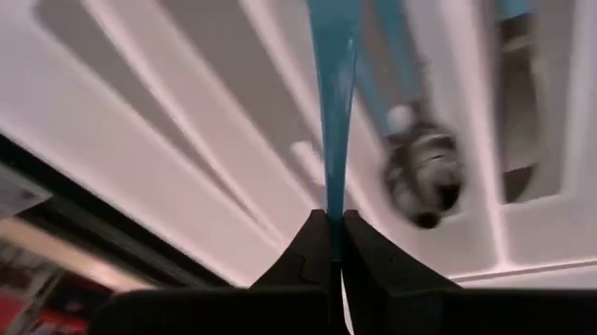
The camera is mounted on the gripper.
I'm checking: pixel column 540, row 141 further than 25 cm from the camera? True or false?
false
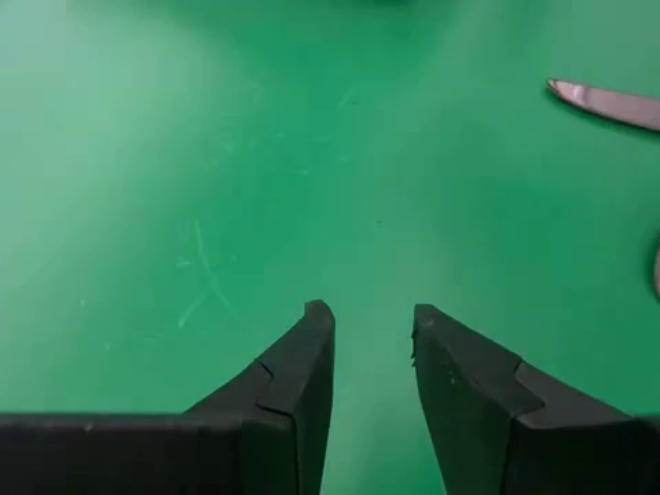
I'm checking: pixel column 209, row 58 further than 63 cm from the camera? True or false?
false
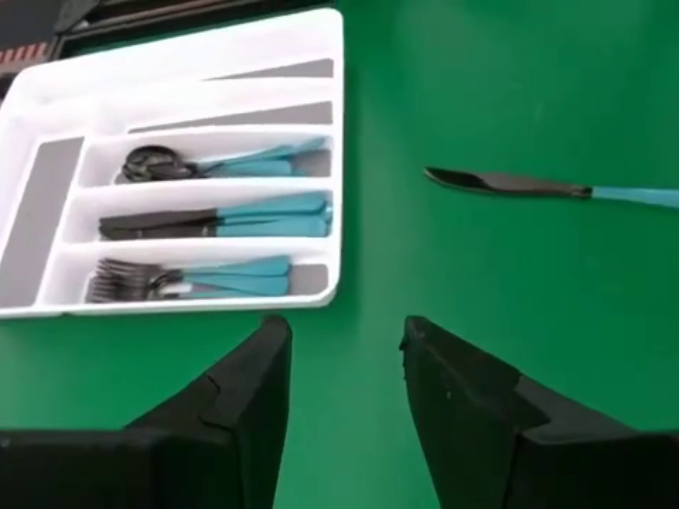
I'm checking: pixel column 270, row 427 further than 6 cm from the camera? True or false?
true
